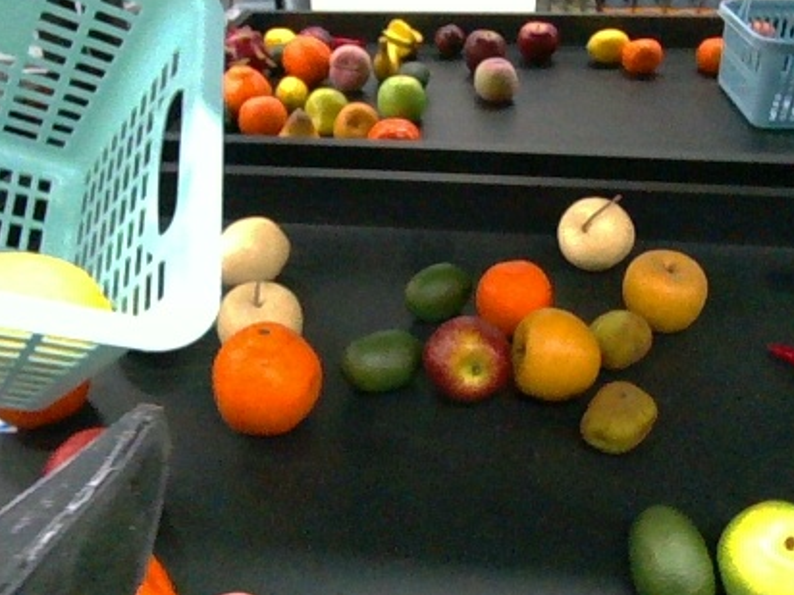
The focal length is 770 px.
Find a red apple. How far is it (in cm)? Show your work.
Position in the image: (465, 355)
Edges: (431, 377), (507, 339)
Span in pixels = sqrt((507 - 431)^2 + (377 - 339)^2) = 85 px
Real span: about 8.0 cm
Depth = focal length * real span / span in pixels = 770 * 8.0 / 85 = 72.5 cm
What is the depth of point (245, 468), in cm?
66.1
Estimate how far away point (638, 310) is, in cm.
80.6
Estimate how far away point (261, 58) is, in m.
1.605
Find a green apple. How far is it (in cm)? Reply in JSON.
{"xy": [777, 557], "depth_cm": 51.5}
